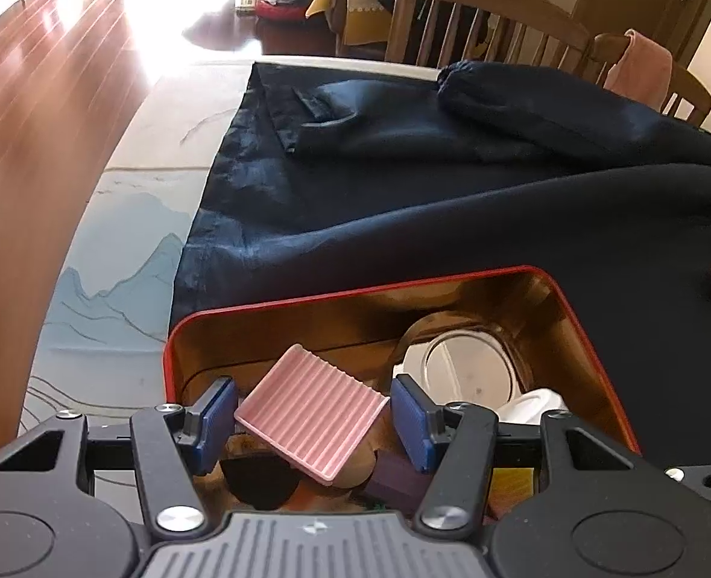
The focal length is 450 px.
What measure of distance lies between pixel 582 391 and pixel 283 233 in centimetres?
18.6

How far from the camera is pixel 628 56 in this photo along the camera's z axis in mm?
774

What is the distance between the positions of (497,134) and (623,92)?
75.3 cm

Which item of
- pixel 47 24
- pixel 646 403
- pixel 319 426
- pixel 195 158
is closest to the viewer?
pixel 319 426

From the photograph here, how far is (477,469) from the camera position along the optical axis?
0.077 m

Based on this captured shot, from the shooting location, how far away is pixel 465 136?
0.354 metres

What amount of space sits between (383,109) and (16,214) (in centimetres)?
129.3

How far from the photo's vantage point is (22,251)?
102.1 centimetres

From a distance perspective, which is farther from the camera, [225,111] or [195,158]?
[225,111]

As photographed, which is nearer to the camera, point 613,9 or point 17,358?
point 17,358

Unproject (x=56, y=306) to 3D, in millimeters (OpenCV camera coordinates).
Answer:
(-159, 10, 205)

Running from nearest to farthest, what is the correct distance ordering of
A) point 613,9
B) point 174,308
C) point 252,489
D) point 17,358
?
point 252,489, point 174,308, point 17,358, point 613,9

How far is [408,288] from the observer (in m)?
0.188

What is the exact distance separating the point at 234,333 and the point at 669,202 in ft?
1.241

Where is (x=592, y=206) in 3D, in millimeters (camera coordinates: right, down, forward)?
(171, -58, 289)

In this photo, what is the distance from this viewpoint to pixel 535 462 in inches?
3.60

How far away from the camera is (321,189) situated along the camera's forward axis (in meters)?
0.292

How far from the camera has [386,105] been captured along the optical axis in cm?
34.2

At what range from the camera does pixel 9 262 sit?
38.89 inches

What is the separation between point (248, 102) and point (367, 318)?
23.0 centimetres

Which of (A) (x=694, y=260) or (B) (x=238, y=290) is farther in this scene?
(A) (x=694, y=260)

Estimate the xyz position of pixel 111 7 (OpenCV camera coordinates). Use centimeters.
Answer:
(-142.7, -170.0, 203.8)

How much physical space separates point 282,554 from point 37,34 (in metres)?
2.843
